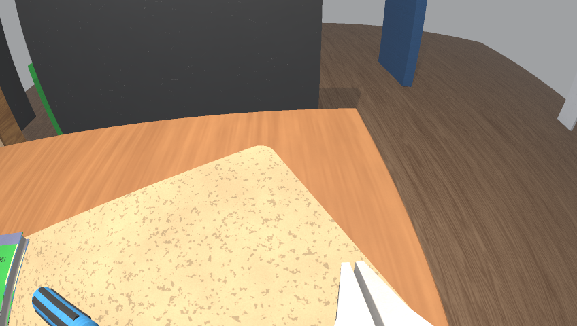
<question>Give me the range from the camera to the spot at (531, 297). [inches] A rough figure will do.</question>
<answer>25 in</answer>
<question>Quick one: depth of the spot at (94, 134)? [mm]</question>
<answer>251 mm</answer>
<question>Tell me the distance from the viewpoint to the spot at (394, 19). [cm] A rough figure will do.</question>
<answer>193 cm</answer>
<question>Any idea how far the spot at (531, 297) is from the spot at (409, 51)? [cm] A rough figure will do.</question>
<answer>185 cm</answer>
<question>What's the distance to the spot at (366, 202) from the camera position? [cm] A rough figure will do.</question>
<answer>17 cm</answer>
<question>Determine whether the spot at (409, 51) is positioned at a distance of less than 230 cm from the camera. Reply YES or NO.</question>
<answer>YES</answer>
